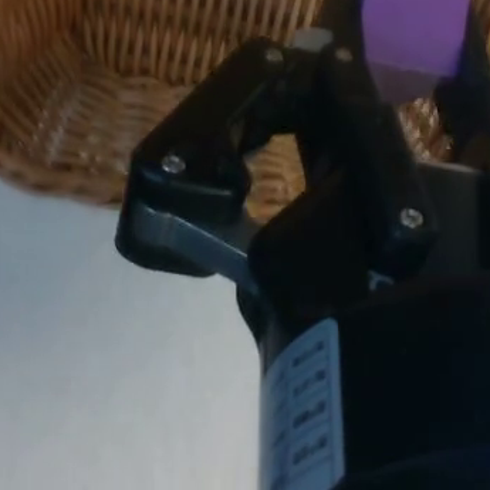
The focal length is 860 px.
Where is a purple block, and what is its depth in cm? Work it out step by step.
Location: (419, 7)
Opposite edges: (360, 1), (466, 22)
Span in the image = √((466 − 360)² + (22 − 1)²) = 108 px
Actual span ≈ 2.7 cm
Distance = focal length × actual span / span in the image = 860 × 2.7 / 108 = 21.5 cm
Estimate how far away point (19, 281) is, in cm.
42.2
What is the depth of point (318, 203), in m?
0.150
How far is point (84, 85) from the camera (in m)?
0.339
